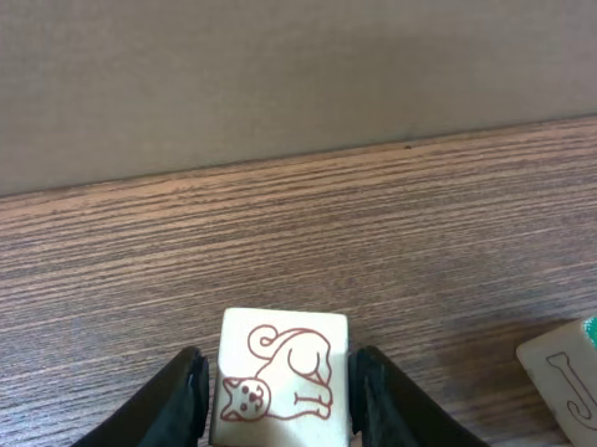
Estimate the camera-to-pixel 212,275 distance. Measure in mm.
139 millimeters.
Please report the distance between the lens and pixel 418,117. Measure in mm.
160 millimeters.
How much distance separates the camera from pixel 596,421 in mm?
105 millimeters.
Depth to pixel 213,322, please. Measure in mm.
131 millimeters.
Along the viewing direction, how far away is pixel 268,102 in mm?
133 millimeters.
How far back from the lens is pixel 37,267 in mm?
136 millimeters.
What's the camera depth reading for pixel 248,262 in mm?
142 millimeters.
